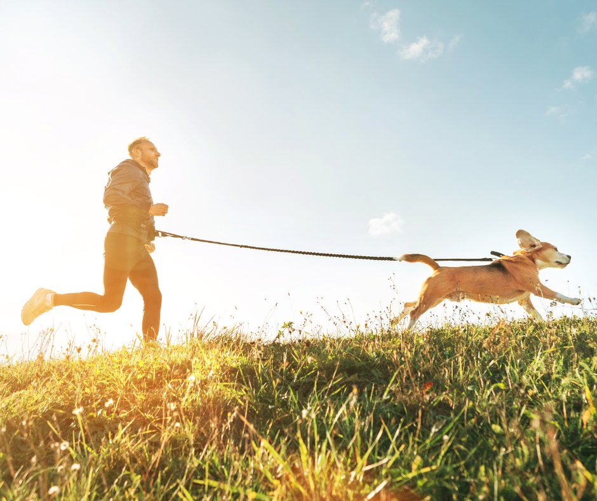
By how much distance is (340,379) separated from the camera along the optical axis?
3227 mm

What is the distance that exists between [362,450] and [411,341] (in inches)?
76.9

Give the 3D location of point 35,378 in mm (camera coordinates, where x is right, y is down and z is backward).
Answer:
(-2935, 1427, -4617)

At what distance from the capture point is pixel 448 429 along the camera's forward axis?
2410mm

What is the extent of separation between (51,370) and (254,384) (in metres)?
2.86

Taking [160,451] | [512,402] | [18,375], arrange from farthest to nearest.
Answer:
[18,375] → [512,402] → [160,451]

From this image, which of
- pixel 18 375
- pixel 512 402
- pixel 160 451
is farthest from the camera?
pixel 18 375

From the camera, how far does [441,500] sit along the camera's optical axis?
1.99m

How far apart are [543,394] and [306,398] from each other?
5.40ft

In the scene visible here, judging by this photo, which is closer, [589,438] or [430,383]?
[589,438]

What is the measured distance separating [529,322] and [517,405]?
268cm

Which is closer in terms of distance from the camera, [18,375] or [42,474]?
[42,474]

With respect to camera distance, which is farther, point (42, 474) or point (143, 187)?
point (143, 187)

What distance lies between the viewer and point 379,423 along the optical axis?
2707mm

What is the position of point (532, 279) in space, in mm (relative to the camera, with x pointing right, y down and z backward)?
(3772, 466, -6676)

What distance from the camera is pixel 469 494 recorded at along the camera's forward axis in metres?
1.89

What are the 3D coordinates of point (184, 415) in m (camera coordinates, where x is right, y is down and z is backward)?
(-0.81, 1.17, -2.95)

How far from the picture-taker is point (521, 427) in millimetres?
2252

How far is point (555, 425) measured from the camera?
2.35m

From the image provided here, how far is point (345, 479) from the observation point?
1.89 meters

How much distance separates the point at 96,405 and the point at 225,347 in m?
1.28

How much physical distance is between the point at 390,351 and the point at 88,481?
2453mm

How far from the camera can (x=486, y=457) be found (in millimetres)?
2264
